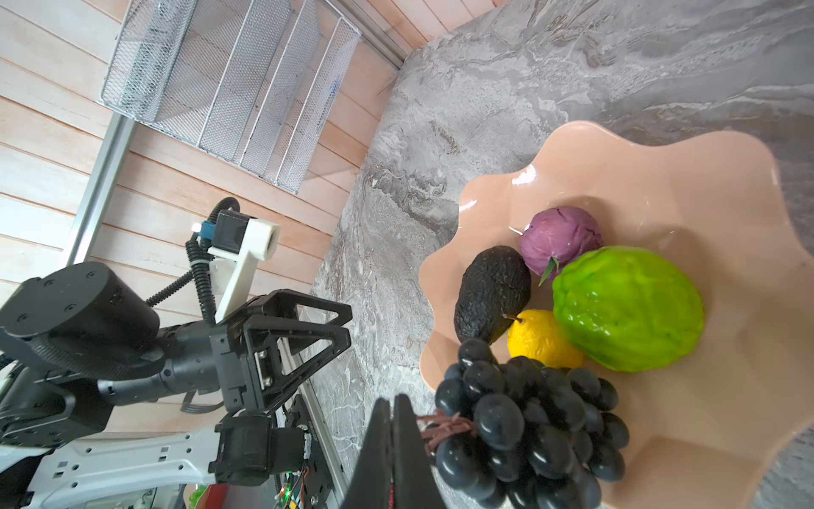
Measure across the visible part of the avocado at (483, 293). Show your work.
True size: about 5.6 cm
Endpoints: (460, 288), (527, 304)
Size in pixels = sqrt((527 - 460)^2 + (304 - 288)^2) = 69 px
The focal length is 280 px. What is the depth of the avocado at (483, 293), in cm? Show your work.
Depth = focal length * true size / size in pixels = 280 * 5.6 / 69 = 22.7 cm
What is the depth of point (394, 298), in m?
0.441
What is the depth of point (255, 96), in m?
0.538
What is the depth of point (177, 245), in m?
0.612
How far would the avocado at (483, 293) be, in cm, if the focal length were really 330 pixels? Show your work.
Depth = focal length * true size / size in pixels = 330 * 5.6 / 69 = 26.8 cm
